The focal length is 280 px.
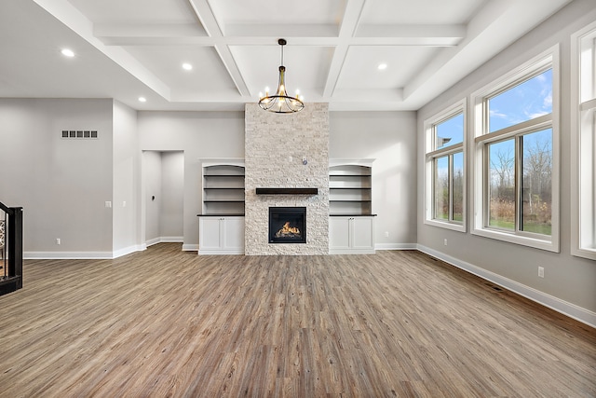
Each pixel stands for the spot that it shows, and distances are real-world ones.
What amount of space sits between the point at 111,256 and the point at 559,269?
7.06m

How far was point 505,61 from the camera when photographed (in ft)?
12.2

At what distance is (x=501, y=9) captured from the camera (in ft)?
9.90

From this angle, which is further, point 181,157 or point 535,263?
point 181,157

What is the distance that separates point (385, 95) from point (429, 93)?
883mm

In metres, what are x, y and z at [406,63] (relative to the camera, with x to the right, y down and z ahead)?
(1.85, -2.30, 4.70)

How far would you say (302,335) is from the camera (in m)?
2.44

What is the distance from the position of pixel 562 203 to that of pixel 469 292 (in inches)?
56.2

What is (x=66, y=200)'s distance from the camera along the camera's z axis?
18.1 ft

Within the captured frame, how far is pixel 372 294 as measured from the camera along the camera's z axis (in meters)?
3.50

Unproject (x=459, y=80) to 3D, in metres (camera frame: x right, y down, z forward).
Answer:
(2.79, -2.04, 4.76)

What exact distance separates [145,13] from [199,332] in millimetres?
3704

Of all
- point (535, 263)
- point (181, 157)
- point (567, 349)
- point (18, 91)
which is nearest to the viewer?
point (567, 349)

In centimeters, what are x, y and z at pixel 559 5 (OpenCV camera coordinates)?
(270, -200, 286)

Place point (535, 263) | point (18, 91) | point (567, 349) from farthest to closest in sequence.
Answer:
point (18, 91)
point (535, 263)
point (567, 349)

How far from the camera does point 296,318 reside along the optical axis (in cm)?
279

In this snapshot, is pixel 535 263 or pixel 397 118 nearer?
pixel 535 263

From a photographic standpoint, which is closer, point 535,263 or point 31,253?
point 535,263

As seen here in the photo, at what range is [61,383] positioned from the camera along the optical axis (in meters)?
1.82

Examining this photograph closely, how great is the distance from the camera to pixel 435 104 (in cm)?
561

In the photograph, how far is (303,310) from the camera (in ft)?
9.75

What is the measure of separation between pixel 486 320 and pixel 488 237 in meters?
1.70

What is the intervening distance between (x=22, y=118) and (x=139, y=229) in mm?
3026
